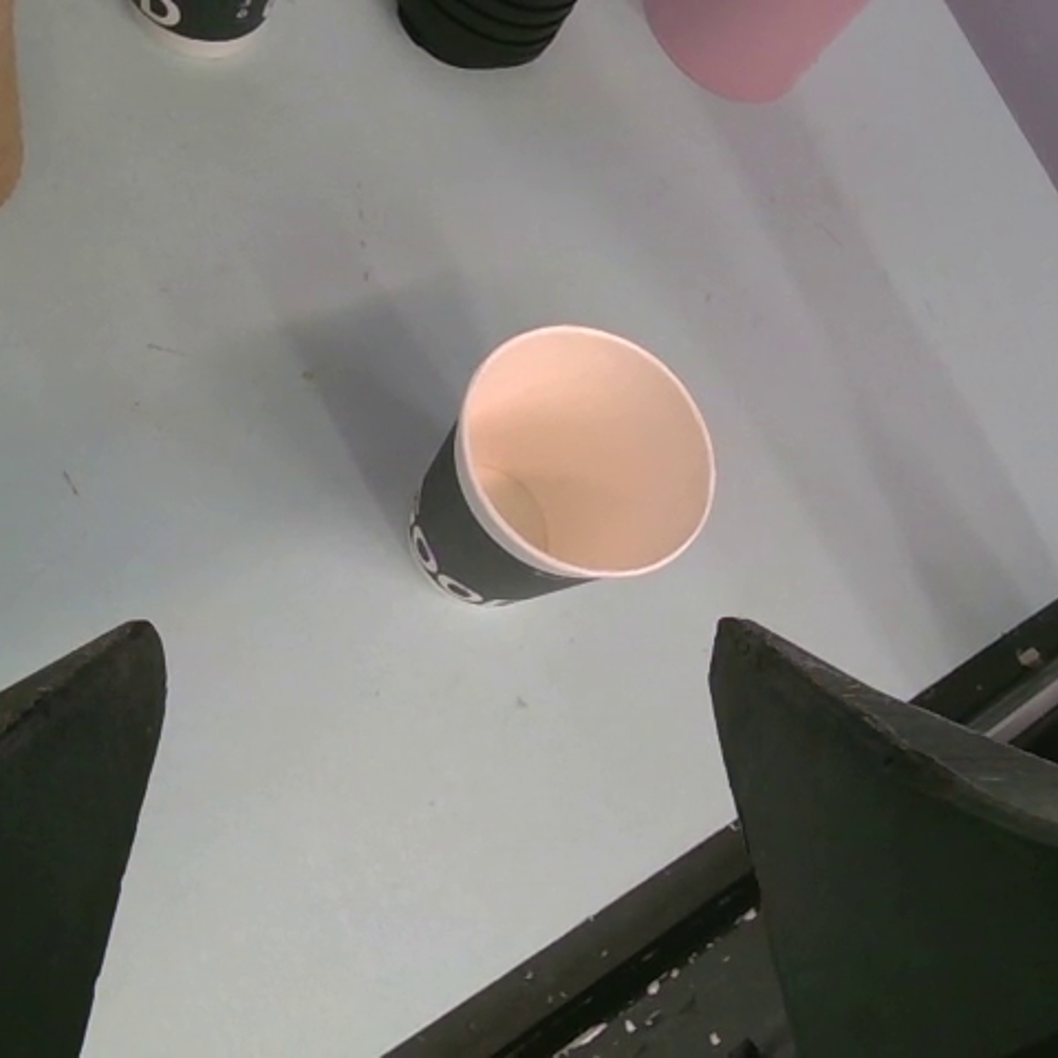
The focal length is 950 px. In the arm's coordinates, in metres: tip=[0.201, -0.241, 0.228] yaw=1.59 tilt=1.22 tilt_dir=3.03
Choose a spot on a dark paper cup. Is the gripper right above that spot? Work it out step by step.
Dark paper cup: at (567, 486)
Going straight down, the gripper lands at: (240, 760)
Gap right in the picture ≈ 0.120 m
Gap up in the picture ≈ 0.109 m
Picture right, in the arm's axes = (cos(yaw), sin(yaw)) = (cos(1.59), sin(1.59)) = (-0.019, 1.000)
Picture up, in the arm's axes = (-sin(yaw), cos(yaw)) = (-1.000, -0.019)
Move = gap right · picture right + gap up · picture up = 0.120 · (-0.019, 1.000) + 0.109 · (-1.000, -0.019) = (-0.111, 0.118) m
Target = tip + move = (0.201, -0.241) + (-0.111, 0.118) = (0.090, -0.123) m
Length of the move = √((-0.111)² + 0.118²) = 0.162 m
Lined up (within 0.02 m)? 0.162 ≥ 0.02, so no
